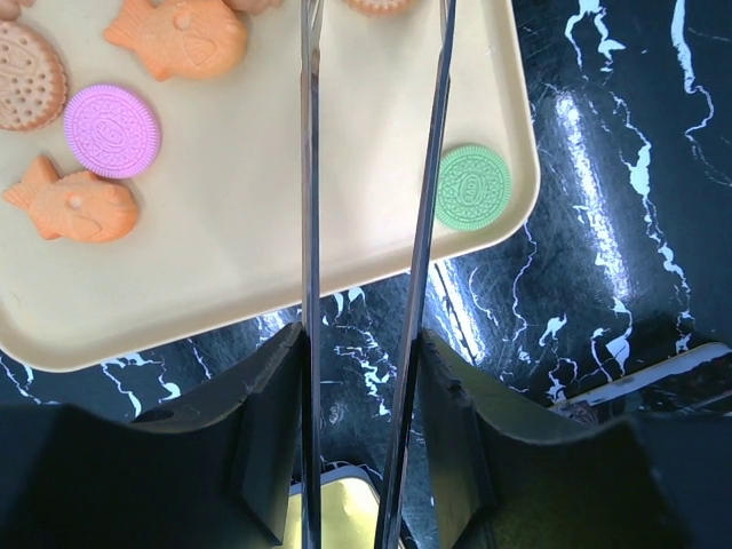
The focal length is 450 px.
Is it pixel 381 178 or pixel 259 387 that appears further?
pixel 381 178

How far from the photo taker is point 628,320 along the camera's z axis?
0.906ft

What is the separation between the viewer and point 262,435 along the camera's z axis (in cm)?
8.7

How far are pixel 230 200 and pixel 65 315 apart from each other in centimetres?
11.7

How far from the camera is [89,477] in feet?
0.13

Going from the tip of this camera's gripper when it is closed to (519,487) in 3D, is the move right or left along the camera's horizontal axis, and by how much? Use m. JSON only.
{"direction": "right", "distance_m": 0.021}

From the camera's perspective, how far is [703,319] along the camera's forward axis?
27.9 cm

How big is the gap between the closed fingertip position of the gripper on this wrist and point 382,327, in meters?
0.12

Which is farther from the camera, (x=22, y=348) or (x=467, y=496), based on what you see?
(x=22, y=348)

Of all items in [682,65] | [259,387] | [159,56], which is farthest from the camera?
[682,65]

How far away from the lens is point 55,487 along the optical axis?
0.04 meters

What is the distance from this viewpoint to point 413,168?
23.8 cm

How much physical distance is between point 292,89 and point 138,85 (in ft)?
0.24

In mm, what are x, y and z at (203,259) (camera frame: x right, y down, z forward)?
(-91, -11, 246)

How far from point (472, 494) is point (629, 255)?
238mm

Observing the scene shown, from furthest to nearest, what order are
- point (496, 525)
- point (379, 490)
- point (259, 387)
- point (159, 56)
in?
point (379, 490)
point (159, 56)
point (259, 387)
point (496, 525)

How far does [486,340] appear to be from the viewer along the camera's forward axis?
0.27 m

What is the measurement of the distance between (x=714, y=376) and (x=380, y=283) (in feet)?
0.67

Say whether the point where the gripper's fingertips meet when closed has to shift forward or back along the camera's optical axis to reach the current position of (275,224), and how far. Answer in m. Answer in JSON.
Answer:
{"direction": "forward", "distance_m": 0.094}

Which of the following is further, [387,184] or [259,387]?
[387,184]

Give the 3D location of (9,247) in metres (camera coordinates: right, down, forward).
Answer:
(-0.192, -0.017, 0.237)

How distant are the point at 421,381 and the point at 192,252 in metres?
0.16

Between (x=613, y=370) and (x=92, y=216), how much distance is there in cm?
31.7

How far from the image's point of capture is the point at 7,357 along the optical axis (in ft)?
0.85

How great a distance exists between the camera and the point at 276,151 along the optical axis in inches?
9.10

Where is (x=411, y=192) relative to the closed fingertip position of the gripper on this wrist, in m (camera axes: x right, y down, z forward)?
(0.025, -0.066, 0.093)

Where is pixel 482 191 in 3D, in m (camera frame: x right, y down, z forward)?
(0.061, -0.046, 0.237)
